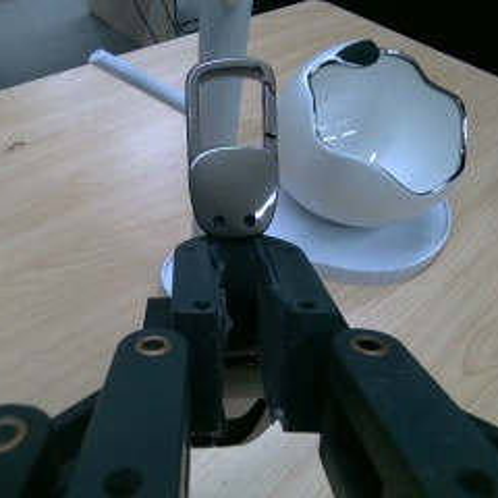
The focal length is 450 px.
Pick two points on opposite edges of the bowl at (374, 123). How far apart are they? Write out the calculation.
Physical size ≈ 12.3 cm
Opposite edges: (372, 42), (372, 225)
Size in the image = 225 - 42 = 183 px
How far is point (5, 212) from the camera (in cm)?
34.8
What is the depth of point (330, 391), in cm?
7.6
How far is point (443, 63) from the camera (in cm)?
55.5
